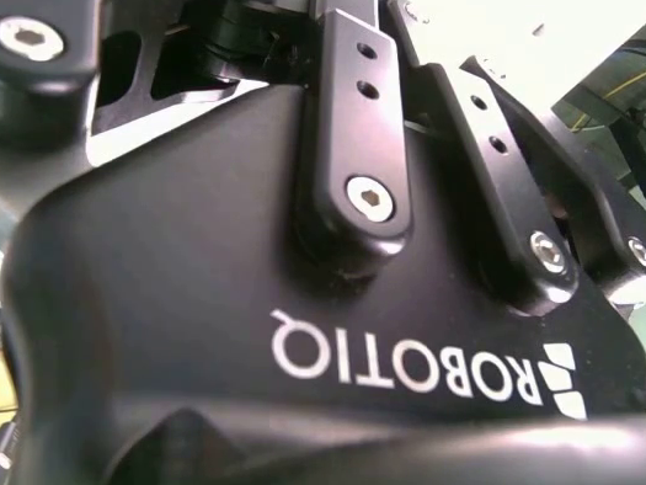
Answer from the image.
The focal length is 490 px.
Q: Does the camera see the spot at pixel (601, 361) from a shorter distance than the spot at pixel (630, 63)? Reply YES or NO.
A: YES
Q: What's the straight distance from the spot at pixel (73, 132) over to the spot at pixel (63, 326)? Use m.
A: 0.030 m
Q: Give me the range from the camera to the spot at pixel (63, 326). Use m.
A: 0.055 m
Q: Tell me which of the spot at pixel (497, 83) and the spot at pixel (73, 132) sits nearer to the lens.
A: The spot at pixel (73, 132)
